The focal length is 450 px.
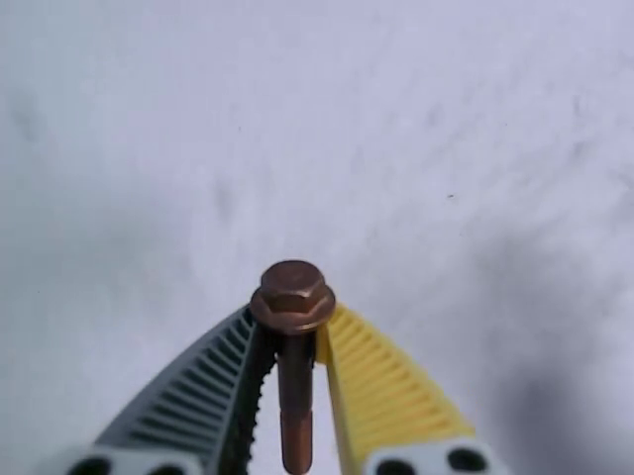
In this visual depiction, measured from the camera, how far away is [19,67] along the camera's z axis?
0.227 m

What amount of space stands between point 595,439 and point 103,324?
0.880ft

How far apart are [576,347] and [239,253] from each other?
0.180 meters

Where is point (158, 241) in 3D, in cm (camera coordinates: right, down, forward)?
(-7.9, 0.5, 23.8)

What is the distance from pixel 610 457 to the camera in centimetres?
23.6

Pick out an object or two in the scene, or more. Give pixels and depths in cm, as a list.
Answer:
- copper bolt (292, 328): 10.8 cm

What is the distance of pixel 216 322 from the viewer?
24.0 centimetres

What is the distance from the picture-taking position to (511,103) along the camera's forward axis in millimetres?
218

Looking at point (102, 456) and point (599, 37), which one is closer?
point (102, 456)

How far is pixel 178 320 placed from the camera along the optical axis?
24.1cm

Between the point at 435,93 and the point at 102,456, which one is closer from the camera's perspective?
the point at 102,456

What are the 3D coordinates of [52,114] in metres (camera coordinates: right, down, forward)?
(-0.131, -0.061, 0.230)

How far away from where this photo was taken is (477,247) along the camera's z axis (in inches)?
9.03

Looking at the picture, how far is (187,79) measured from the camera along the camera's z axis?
22.6 cm

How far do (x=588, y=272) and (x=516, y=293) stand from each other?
37 mm

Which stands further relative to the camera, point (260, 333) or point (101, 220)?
point (101, 220)

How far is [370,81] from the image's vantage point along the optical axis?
0.726 ft

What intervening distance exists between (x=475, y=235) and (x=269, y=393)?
0.137 metres
